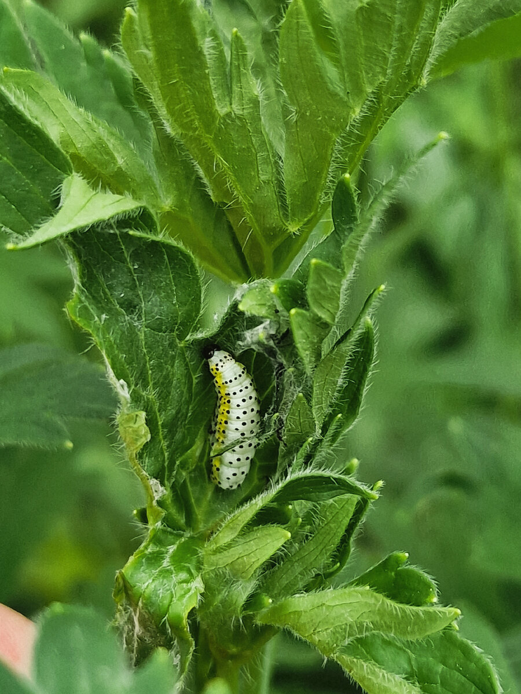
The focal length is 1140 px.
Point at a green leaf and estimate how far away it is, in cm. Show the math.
Position in the image: (146, 333)
Endpoints: (114, 232), (173, 477)
Apparent span = sqrt((173 - 114)^2 + (477 - 232)^2) = 252 px
Physical span ≈ 3.1 cm
Distance = focal length * physical span / apparent span = 1140 * 3.1 / 252 = 14.0 cm
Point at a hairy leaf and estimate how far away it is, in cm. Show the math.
Position in the image: (353, 617)
Endpoints: (258, 615), (455, 618)
Apparent span = sqrt((455 - 258)^2 + (618 - 615)^2) = 197 px
Physical span ≈ 2.4 cm
Distance = focal length * physical span / apparent span = 1140 * 2.4 / 197 = 13.9 cm
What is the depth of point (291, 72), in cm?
13.6
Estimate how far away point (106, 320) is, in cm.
13.8
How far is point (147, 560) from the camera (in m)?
0.139
